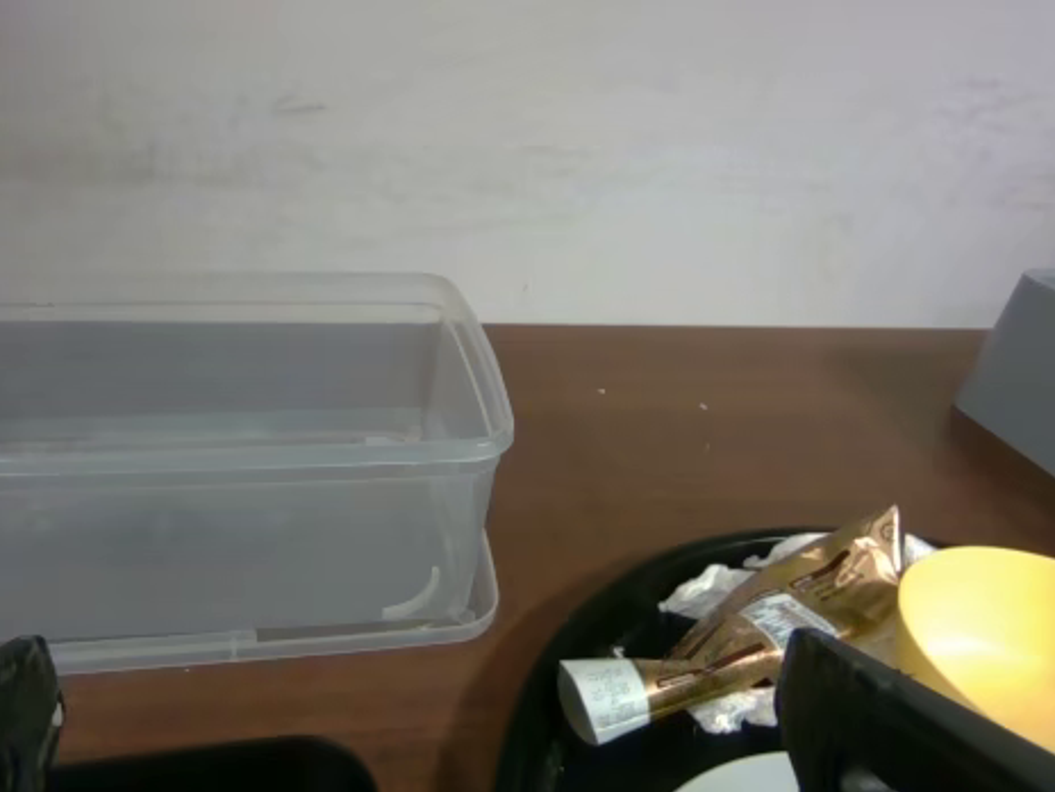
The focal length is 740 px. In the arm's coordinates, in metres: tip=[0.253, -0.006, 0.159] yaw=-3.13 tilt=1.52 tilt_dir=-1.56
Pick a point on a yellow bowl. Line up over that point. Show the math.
Yellow bowl: at (1022, 627)
Spot straight below the gripper: below the picture
Offset right in the picture ≈ 0.265 m
Offset up in the picture ≈ 0.162 m
Picture right, in the arm's axes = (cos(yaw), sin(yaw)) = (cos(-3.13), sin(-3.13)) = (-1.000, -0.012)
Picture up, in the arm's axes = (-sin(yaw), cos(yaw)) = (0.012, -1.000)
Move = offset right × picture right + offset up × picture up = 0.265 × (-1.000, -0.012) + 0.162 × (0.012, -1.000) = (-0.263, -0.165) m
Goal = tip + move = (0.253, -0.006) + (-0.263, -0.165) = (-0.010, -0.171) m
Length of the move = √((-0.263)² + (-0.165)²) = 0.310 m
Lined up already (within 0.02 m)? 0.310 ≥ 0.02, so no
